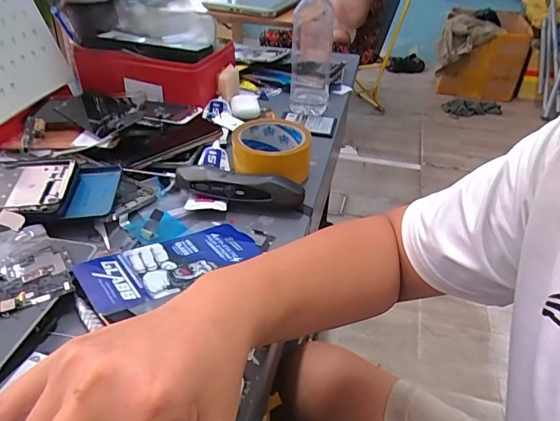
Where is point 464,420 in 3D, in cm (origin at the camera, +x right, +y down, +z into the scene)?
(22.3, 25.3, 51.4)

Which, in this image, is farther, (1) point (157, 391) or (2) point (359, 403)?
(2) point (359, 403)

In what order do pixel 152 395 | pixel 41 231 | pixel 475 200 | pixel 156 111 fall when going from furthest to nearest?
pixel 156 111 > pixel 41 231 > pixel 475 200 > pixel 152 395

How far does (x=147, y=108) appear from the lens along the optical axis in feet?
2.037

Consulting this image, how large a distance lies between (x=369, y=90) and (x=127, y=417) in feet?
7.462

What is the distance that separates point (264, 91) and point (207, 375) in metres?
0.588

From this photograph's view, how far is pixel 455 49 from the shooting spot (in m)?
2.307

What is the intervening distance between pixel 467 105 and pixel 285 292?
2.407 metres

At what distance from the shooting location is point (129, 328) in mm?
228

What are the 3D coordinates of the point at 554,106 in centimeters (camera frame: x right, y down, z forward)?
(149.0, -56.2, 230.8)

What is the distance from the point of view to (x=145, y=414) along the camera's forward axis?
7.31 inches

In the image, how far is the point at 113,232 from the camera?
0.438 m

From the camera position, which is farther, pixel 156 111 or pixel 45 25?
pixel 45 25

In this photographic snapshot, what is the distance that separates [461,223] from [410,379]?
0.917 meters

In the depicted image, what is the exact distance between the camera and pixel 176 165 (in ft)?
1.740

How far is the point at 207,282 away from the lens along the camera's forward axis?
0.283m

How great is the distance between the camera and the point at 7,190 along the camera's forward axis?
0.437 meters

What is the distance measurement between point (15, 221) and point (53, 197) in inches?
1.59

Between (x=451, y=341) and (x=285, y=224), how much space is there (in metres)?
0.972

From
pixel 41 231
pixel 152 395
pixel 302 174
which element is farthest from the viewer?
pixel 302 174

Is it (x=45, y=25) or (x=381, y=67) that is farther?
(x=381, y=67)

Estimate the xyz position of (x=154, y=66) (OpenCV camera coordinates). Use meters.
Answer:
(-0.186, -0.214, 0.632)

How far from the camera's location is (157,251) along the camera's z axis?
0.397 metres
